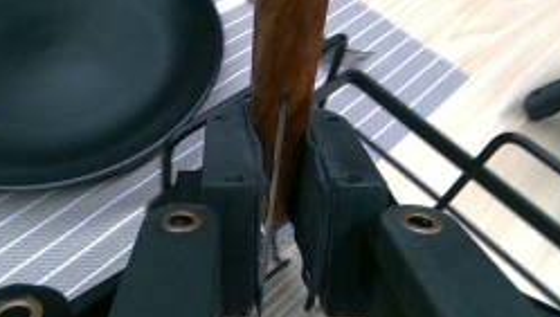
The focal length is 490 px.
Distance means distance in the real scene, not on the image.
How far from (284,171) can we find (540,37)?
0.363m

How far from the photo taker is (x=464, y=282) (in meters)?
0.063

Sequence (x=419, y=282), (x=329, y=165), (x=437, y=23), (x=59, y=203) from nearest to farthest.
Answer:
(x=419, y=282) < (x=329, y=165) < (x=59, y=203) < (x=437, y=23)

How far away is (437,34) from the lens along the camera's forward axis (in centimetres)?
36.9

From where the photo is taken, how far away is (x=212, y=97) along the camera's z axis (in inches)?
11.80

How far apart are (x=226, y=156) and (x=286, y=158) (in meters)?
0.016

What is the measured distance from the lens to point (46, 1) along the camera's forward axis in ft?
1.010

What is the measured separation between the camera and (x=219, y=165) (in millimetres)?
82

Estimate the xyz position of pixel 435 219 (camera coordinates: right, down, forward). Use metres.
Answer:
(0.023, 0.009, 0.075)

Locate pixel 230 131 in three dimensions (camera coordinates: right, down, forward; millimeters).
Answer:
(-10, -5, 93)

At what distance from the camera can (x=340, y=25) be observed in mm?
356

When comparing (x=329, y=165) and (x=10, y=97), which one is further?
(x=10, y=97)

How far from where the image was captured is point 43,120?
0.264m

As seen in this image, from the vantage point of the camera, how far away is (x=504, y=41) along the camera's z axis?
377 mm

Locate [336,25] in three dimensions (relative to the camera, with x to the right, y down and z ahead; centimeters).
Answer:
(4.0, -9.7, 35.5)

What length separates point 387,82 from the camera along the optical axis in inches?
13.12

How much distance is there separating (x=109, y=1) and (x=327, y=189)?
0.287 meters

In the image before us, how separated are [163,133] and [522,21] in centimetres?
30.4

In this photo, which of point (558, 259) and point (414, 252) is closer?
point (414, 252)

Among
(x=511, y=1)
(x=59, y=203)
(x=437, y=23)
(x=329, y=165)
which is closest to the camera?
(x=329, y=165)

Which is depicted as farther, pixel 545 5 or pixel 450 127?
pixel 545 5

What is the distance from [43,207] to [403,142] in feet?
0.692

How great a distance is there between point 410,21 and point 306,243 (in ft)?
1.038
